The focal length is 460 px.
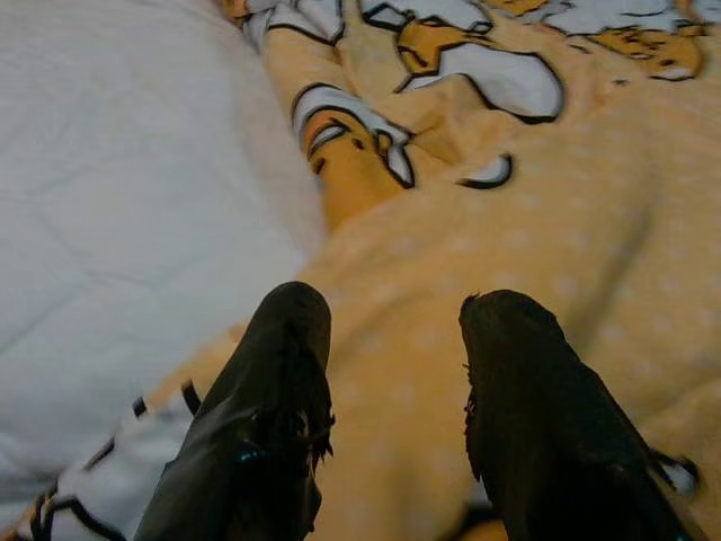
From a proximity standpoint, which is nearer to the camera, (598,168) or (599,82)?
(598,168)

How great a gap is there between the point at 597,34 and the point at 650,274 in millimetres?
374

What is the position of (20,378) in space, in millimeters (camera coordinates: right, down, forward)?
(-180, 60, 241)

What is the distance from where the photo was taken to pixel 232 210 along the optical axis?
0.306 metres

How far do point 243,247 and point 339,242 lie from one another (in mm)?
83

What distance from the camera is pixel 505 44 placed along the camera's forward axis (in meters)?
0.402

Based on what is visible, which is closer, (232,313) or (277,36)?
(232,313)

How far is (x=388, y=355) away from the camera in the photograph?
19.5cm

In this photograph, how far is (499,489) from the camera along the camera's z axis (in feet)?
0.250

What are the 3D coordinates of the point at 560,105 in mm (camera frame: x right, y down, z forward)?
(152, -121, 342)

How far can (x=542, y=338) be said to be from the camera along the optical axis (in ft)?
0.254

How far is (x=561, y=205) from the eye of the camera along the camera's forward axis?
0.238 m

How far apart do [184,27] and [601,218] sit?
47.7 cm

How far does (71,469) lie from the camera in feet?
0.736

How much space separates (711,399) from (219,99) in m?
0.403

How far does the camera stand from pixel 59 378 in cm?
24.1

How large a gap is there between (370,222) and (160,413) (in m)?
0.134

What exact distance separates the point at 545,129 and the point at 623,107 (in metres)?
0.098

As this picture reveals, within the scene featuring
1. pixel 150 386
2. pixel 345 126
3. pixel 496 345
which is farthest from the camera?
pixel 345 126

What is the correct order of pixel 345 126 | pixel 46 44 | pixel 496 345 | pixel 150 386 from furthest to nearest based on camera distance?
pixel 46 44 → pixel 345 126 → pixel 150 386 → pixel 496 345

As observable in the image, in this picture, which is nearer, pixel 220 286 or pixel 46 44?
pixel 220 286

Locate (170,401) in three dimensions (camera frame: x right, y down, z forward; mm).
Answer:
(-84, 60, 202)

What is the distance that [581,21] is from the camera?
518 millimetres
